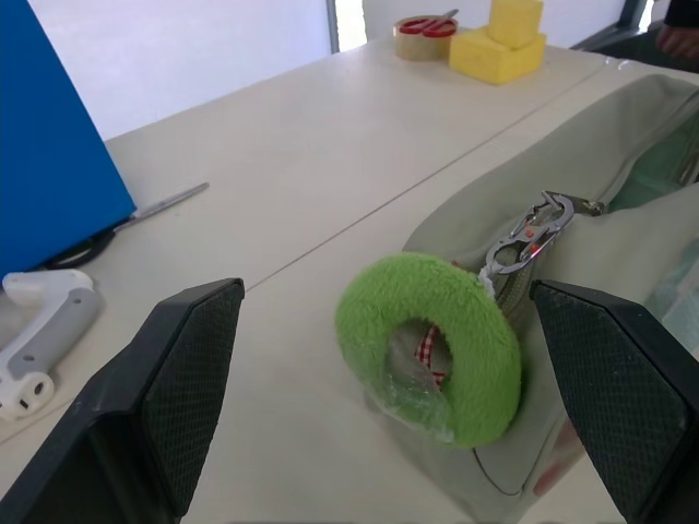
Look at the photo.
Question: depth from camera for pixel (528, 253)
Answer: Approx. 13.1 cm

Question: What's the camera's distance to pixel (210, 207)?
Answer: Approx. 42.9 cm

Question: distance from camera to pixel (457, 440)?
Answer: Approx. 14.2 cm

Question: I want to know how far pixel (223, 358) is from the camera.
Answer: Approx. 8.5 cm

